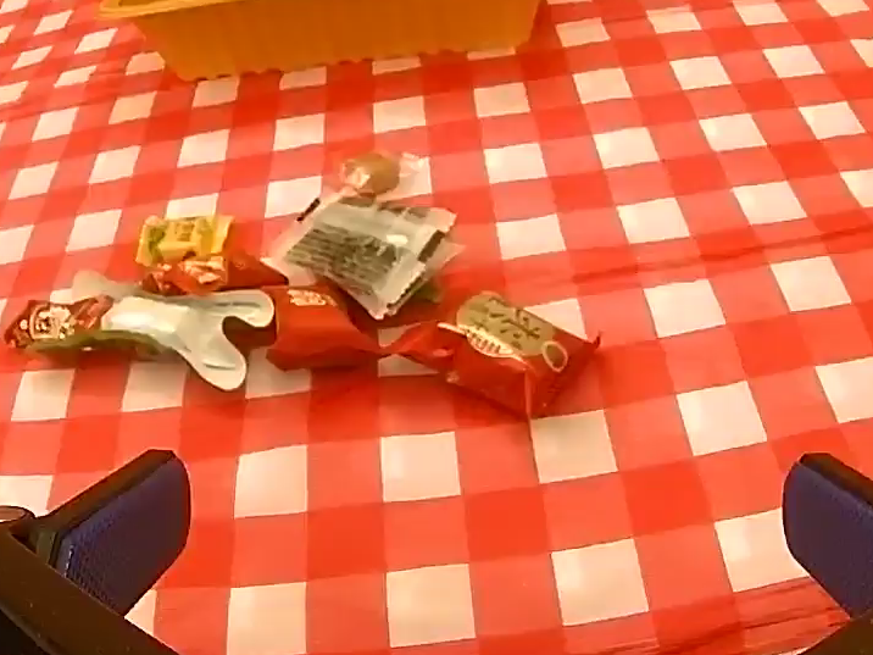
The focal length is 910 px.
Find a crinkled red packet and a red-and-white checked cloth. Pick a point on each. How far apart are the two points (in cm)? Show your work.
Crinkled red packet: at (491, 347), depth ≈ 32.1 cm
Red-and-white checked cloth: at (743, 165), depth ≈ 42.2 cm
Offset across the image ≈ 14.1 cm
Depth offset = 42.2 − 32.1 = 10.1 cm
Total distance = √(offset across the image² + depth offset²) = √(14.1² + 10.1²) = 17.3 cm
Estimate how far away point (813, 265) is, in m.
0.37
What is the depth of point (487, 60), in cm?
51.2
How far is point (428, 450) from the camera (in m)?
0.32
